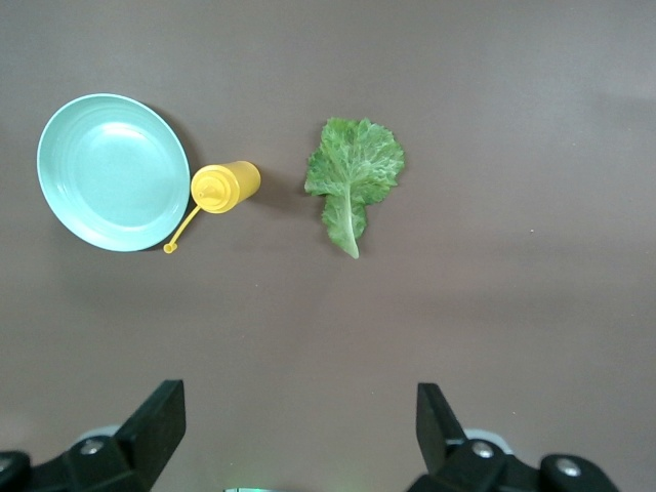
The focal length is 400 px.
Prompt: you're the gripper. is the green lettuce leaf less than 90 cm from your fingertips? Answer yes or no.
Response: Yes.

